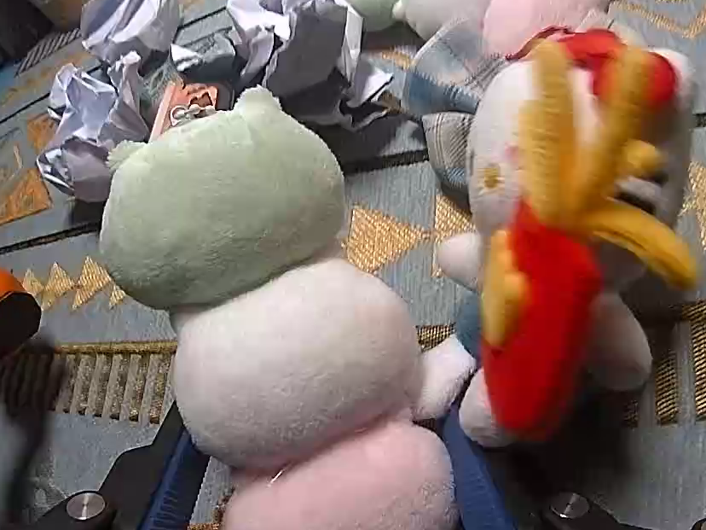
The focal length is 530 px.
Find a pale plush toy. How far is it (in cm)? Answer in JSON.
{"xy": [297, 373], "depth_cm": 9.3}
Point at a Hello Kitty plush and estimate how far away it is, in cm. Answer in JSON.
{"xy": [453, 111], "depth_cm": 14.9}
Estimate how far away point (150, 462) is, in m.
0.093
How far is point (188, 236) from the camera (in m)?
0.099
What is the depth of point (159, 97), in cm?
25.5
